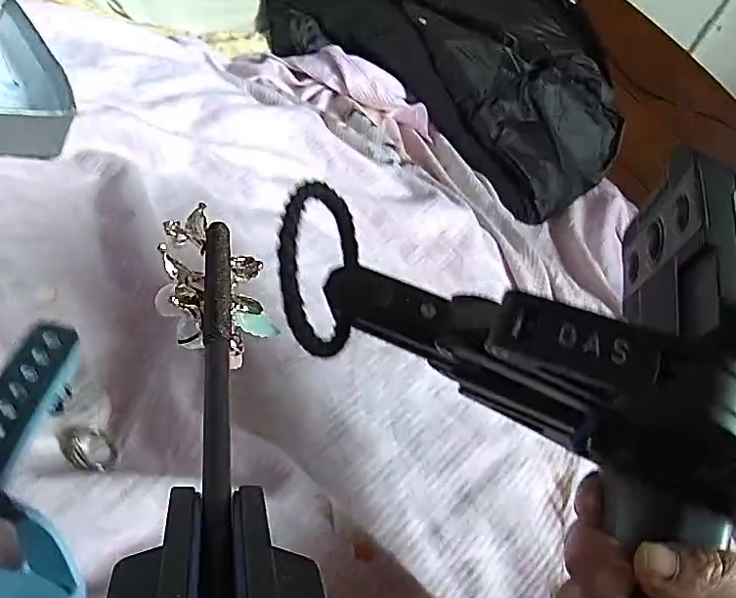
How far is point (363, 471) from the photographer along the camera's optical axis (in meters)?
0.291

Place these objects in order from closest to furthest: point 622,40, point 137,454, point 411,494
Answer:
point 137,454 → point 411,494 → point 622,40

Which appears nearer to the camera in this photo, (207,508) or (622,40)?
(207,508)

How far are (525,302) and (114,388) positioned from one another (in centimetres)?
17.7

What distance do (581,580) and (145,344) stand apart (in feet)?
0.699

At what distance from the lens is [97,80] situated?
1.413 ft

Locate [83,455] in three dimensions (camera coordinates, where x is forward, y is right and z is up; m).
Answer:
(0.209, -0.109, -0.061)

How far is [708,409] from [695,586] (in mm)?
60

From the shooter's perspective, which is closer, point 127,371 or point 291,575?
point 291,575

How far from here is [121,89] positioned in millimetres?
447

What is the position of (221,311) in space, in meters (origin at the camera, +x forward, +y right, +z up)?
(0.156, -0.039, -0.003)

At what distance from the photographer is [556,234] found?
77.6 cm

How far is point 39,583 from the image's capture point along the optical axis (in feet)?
0.494

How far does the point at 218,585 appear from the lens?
0.307 ft

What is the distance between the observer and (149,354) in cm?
26.4

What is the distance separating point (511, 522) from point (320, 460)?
0.112 m

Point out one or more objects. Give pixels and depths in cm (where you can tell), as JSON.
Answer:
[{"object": "black hair tie", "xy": [314, 274]}, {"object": "blue watch", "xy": [1, 523]}, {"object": "black jacket", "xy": [451, 15], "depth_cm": 84.7}, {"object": "silver ring", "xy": [89, 447]}, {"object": "thin dark rod", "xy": [218, 396], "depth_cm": 13.3}]

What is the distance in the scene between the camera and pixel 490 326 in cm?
17.1
